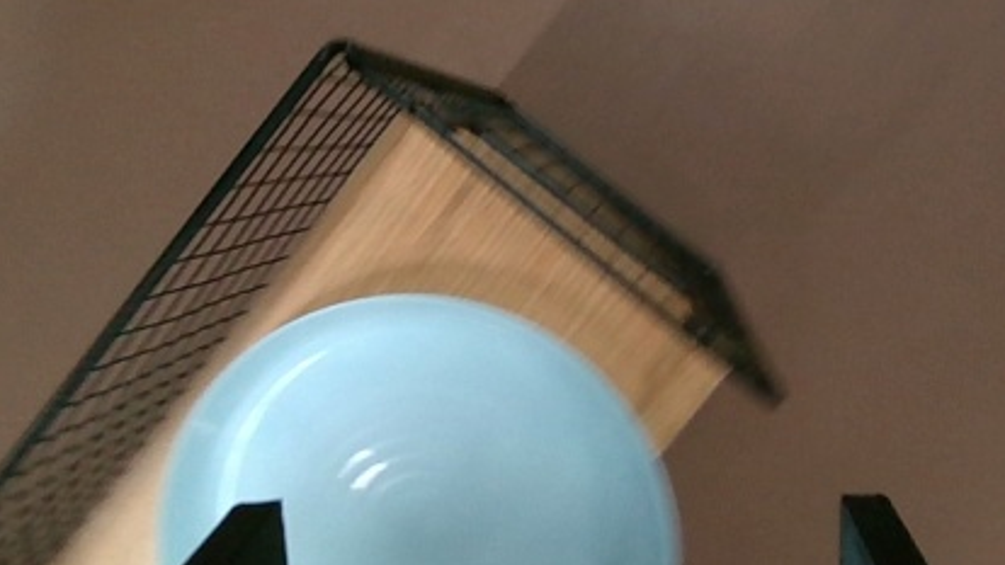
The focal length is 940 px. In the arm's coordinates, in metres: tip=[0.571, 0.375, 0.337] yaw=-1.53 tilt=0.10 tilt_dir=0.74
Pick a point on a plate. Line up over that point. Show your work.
Plate: at (481, 520)
Going straight down, the gripper lands at: (622, 316)
Error right in the picture: about -0.049 m
Error up in the picture: about -0.067 m
Picture right, in the arm's axes = (cos(yaw), sin(yaw)) = (cos(-1.53), sin(-1.53)) = (0.041, -0.999)
Picture up, in the arm's axes = (-sin(yaw), cos(yaw)) = (0.999, 0.041)
Move = error right * picture right + error up * picture up = -0.049 * (0.041, -0.999) + (-0.067) * (0.999, 0.041) = (-0.069, 0.046) m
Target = tip + move = (0.571, 0.375) + (-0.069, 0.046) = (0.502, 0.421) m
Distance to move = sqrt((-0.069)^2 + 0.046^2) = 0.083 m
Lined up before moving (within 0.02 m)? 0.083 >= 0.02, so no
